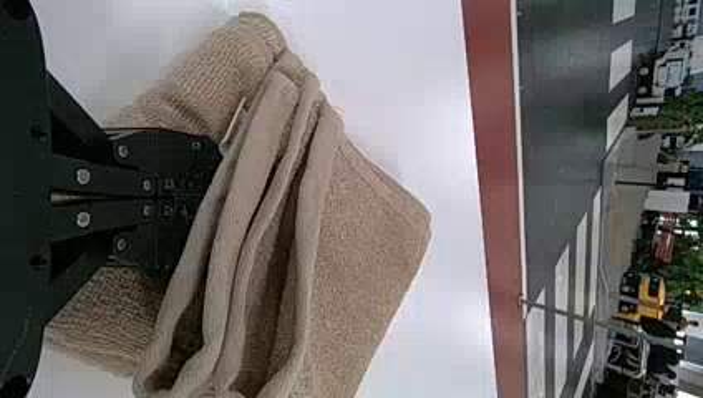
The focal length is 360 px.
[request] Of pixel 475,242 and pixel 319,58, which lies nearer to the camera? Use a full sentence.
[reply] Between pixel 475,242 and pixel 319,58, the lens is nearest to pixel 319,58.
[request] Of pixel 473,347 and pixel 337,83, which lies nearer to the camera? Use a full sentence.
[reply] Between pixel 473,347 and pixel 337,83, the lens is nearest to pixel 337,83.
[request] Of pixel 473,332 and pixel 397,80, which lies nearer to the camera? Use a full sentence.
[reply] Between pixel 473,332 and pixel 397,80, the lens is nearest to pixel 397,80.
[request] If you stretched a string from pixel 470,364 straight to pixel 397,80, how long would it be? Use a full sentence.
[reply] distance from pixel 470,364 to pixel 397,80 is roughly 36.9 cm
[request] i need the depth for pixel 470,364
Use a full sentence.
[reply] The camera sees pixel 470,364 at a depth of 45.8 cm.
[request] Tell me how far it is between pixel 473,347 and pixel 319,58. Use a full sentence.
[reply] Going straight from pixel 473,347 to pixel 319,58 covers 40.1 cm.
